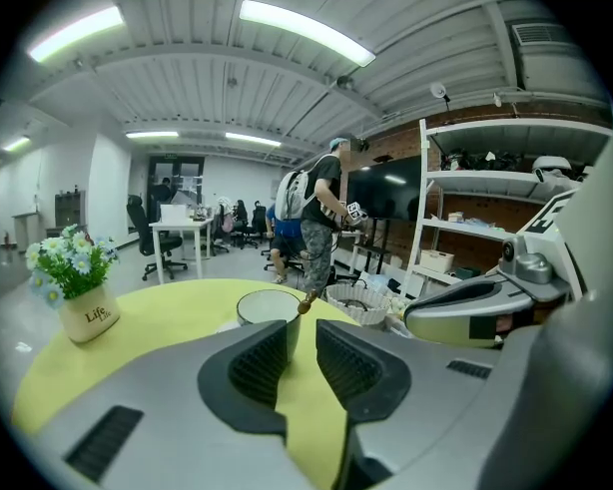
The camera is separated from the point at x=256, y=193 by 4.708 metres.
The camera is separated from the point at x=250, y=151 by 4.197 metres.
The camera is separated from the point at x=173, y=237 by 1.928 metres.
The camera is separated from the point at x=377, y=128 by 2.095 metres.
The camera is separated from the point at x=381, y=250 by 1.915 metres.
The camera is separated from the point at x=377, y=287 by 1.302 metres.
